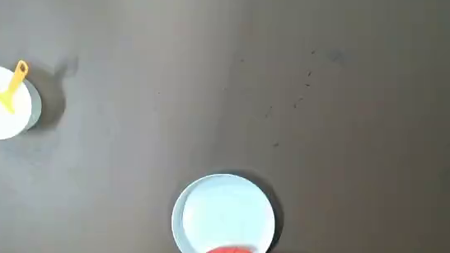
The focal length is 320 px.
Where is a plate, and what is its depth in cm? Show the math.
Position in the image: (222, 211)
Endpoints: (171, 223), (274, 223)
Span in pixels = 274 - 171 = 103 px
Actual span ≈ 18.4 cm
Depth = focal length × actual span / span in pixels = 320 × 18.4 / 103 = 57.2 cm
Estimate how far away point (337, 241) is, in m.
0.588
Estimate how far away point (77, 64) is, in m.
0.551
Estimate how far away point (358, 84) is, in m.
0.552
